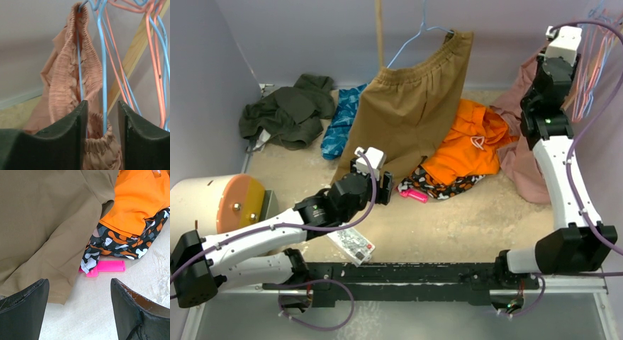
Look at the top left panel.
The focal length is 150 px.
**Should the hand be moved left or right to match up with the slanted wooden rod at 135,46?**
right

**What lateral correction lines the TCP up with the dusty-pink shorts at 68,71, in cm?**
left: 4.5

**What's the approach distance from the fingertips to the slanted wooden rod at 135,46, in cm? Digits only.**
13.4

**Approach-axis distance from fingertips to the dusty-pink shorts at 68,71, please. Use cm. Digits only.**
5.9

